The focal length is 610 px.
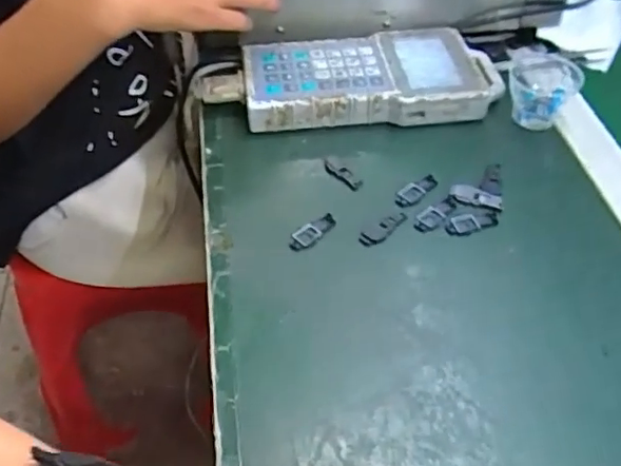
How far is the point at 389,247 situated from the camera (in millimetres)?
432

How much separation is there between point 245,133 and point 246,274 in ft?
0.481

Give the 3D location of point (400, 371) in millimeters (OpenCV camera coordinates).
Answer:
(54, 83, 366)

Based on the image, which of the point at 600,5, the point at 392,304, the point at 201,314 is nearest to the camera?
the point at 392,304

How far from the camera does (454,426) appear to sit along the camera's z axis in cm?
34.4

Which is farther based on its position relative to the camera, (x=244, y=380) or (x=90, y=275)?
(x=90, y=275)

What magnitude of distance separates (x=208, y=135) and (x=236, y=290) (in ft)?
0.558

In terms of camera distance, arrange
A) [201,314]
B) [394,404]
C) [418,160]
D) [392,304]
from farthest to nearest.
[201,314]
[418,160]
[392,304]
[394,404]

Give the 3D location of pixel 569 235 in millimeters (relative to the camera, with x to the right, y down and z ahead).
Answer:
(186, 2, 437)

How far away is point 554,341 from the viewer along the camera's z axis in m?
0.374

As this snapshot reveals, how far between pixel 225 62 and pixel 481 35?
0.825ft

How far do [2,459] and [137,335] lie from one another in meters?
0.893

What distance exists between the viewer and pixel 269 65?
0.522 m

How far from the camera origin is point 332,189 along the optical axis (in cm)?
46.7

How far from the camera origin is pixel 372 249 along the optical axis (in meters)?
0.431

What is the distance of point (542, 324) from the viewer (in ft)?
1.249

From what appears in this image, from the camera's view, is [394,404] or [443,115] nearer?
[394,404]

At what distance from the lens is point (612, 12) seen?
2.230ft

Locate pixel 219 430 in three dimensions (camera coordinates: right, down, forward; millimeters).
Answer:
(-51, 111, 343)

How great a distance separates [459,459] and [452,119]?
0.286 metres

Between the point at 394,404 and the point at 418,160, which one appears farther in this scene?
the point at 418,160

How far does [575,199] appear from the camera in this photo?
0.471 m

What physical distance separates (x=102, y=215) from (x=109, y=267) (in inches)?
3.27
